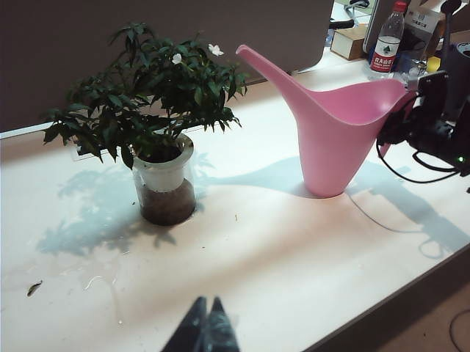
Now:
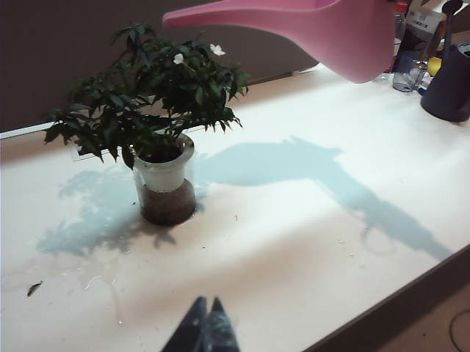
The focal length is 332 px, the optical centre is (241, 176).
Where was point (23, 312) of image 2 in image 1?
[23, 311]
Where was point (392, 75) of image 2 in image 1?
[391, 75]
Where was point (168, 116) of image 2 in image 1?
[167, 116]
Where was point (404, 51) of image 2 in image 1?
[403, 51]
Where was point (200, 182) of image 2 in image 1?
[199, 182]
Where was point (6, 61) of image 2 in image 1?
[5, 61]
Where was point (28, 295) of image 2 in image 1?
[28, 295]
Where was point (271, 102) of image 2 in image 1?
[270, 102]
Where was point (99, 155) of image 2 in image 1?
[98, 155]
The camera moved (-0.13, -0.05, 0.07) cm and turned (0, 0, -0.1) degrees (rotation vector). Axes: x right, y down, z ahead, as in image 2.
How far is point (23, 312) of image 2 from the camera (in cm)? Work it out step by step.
Match in image 1: (23, 311)
Lens distortion: small
With the camera's turn undone = (23, 311) rotated by (0, 0, 0.1) degrees = (23, 311)
Parallax in y = 311 - 312 = -1 px, too small to triangulate
Depth by eye ≈ 47.1 cm
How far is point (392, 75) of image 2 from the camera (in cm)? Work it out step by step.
Match in image 1: (391, 75)
Lens distortion: small
With the camera's turn undone = (391, 75) rotated by (0, 0, 0.1) degrees = (391, 75)
Parallax in x = 391 - 392 = -1 px, too small to triangulate
Depth by eye ≈ 112.1 cm
